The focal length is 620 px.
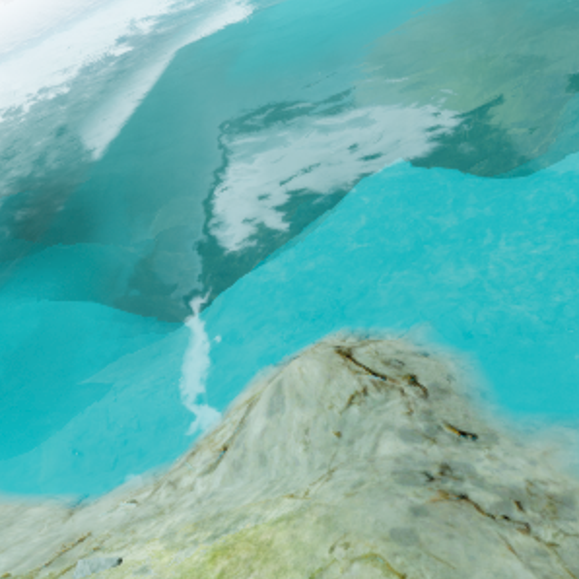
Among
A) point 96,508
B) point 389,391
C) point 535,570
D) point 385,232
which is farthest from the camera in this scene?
point 385,232

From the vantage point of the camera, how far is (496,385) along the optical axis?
7242 mm

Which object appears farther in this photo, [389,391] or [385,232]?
[385,232]

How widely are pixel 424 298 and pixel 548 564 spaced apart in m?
4.39

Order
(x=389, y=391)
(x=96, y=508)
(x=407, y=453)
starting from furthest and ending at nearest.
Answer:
(x=96, y=508) → (x=389, y=391) → (x=407, y=453)

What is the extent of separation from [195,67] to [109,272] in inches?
928

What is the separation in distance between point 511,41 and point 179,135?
65.3 ft

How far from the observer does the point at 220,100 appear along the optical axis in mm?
34456

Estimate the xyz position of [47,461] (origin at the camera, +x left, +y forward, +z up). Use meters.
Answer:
(3.59, 9.24, -2.48)

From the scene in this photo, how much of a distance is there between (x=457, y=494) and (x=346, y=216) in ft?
21.1

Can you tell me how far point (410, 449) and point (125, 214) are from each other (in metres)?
29.3

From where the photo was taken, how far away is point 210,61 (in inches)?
1556

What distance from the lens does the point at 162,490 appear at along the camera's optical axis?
7318 mm

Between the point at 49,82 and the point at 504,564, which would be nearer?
the point at 504,564

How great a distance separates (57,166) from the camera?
50252mm

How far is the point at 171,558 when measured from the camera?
5601 mm

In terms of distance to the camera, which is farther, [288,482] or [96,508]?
[96,508]

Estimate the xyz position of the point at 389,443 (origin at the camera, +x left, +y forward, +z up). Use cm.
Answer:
(-88, 628, -138)

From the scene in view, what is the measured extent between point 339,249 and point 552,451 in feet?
16.5

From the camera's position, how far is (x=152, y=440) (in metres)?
8.92

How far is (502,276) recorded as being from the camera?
28.4 ft

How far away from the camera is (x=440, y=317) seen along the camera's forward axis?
8.24 m

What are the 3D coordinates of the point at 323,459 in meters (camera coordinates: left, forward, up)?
(-0.29, 6.57, -1.62)
